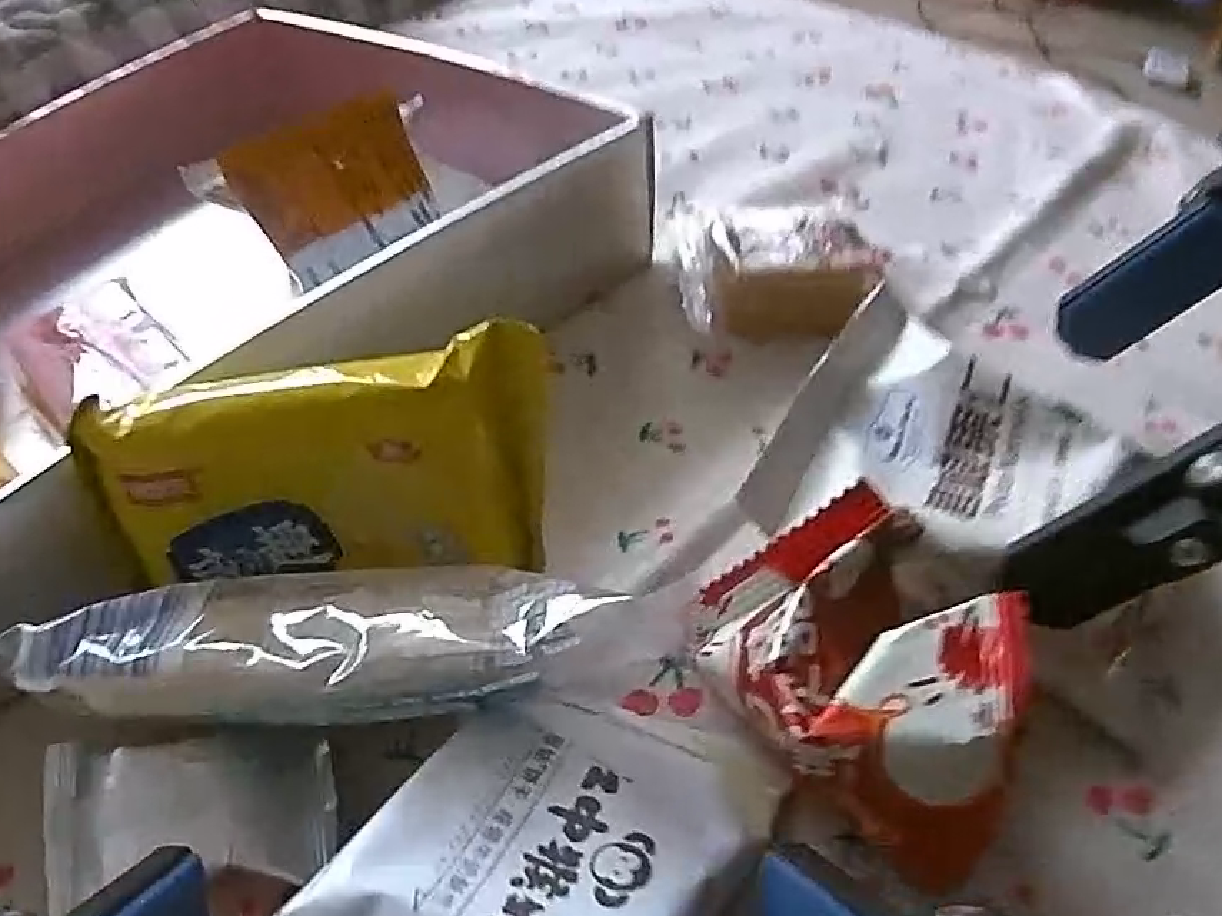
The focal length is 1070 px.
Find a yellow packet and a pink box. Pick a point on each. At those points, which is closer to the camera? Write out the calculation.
Yellow packet: at (415, 459), depth ≈ 17.7 cm
Pink box: at (65, 193), depth ≈ 34.0 cm
Depths: 17.7 < 34.0
Closer: yellow packet
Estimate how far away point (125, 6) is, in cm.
37.5
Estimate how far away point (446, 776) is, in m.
0.160
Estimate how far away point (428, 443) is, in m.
0.175
